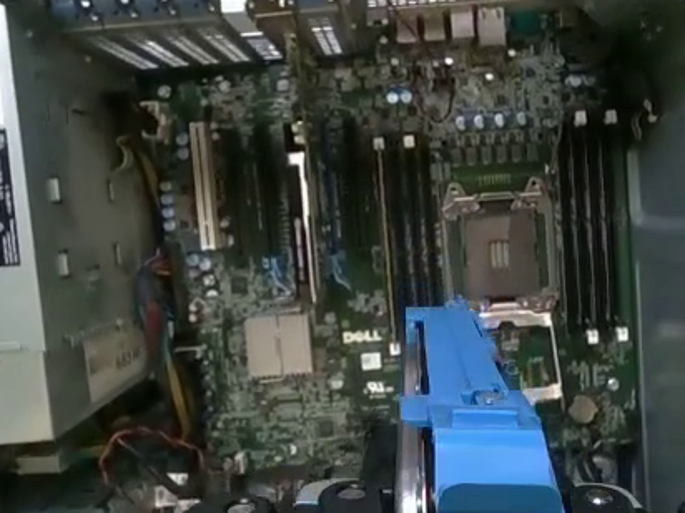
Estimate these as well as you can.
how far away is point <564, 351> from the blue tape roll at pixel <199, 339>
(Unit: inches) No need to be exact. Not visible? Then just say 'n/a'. n/a
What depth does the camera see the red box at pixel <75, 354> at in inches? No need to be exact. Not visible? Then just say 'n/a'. n/a
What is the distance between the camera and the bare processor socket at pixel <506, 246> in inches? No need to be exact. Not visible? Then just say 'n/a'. 18
